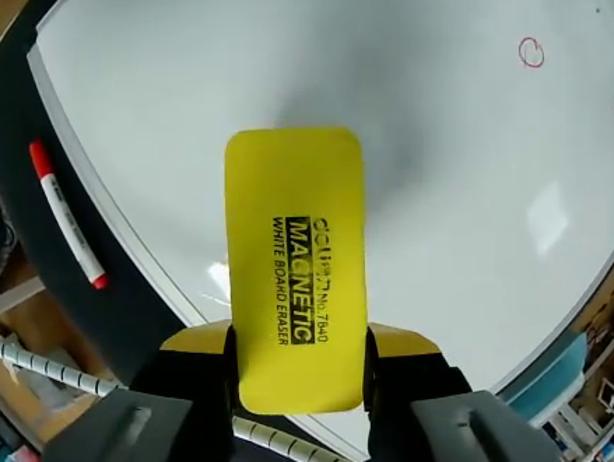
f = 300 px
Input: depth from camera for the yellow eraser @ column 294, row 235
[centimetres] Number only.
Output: 8.8
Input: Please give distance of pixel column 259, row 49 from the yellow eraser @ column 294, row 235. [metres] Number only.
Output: 0.142
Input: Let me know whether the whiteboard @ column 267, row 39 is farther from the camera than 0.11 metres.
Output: Yes.
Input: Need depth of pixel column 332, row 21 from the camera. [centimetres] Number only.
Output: 15.9
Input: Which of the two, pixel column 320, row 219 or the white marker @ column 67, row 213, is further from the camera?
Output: white marker @ column 67, row 213
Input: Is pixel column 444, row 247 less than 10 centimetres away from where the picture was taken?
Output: No.
